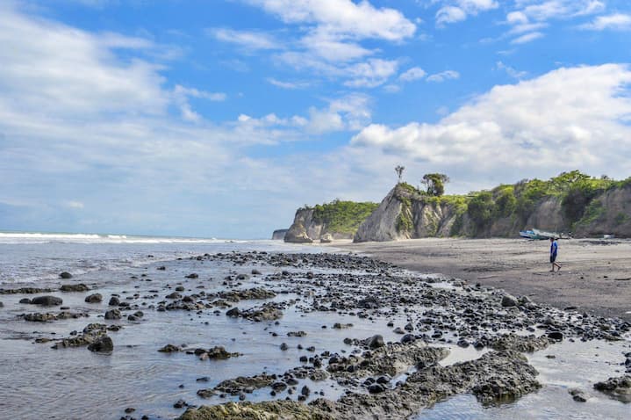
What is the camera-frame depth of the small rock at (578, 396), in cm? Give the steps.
Opposite edges: (569, 389), (587, 401)
Physical span parallel to the image plane ≈ 30.3 cm
Span in the image = sqrt((587 - 569)^2 + (401 - 389)^2) = 22 px
Focal length ≈ 470 px
Depth = focal length * physical span / span in the image = 470 * 30.3 / 22 = 647.3 cm
